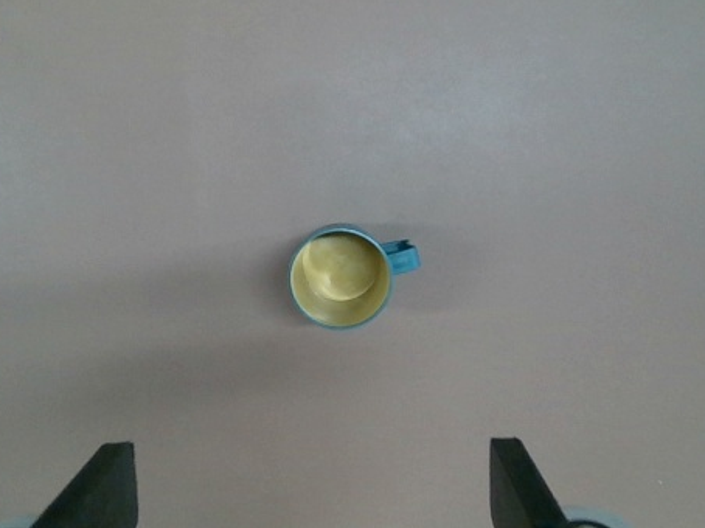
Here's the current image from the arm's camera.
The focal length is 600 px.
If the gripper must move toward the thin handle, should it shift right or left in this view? right
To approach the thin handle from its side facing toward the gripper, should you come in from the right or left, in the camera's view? left
